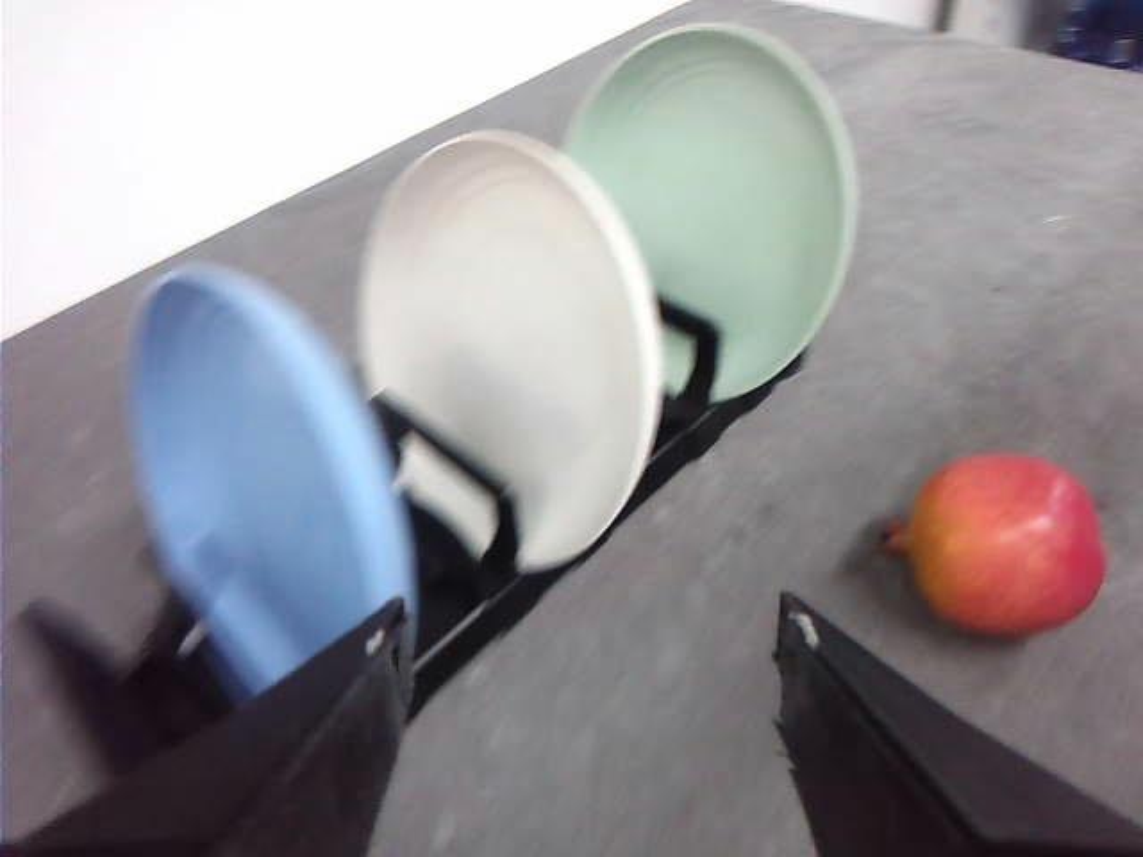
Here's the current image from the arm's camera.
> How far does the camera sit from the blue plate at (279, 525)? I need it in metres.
I'd estimate 0.369 m.
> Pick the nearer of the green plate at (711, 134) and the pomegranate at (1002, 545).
It looks like the pomegranate is nearer.
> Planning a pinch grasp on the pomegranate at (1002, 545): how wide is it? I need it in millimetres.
About 82 mm, judging by the image.
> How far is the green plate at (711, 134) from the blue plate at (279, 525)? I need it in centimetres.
It comes to 31.3 cm.
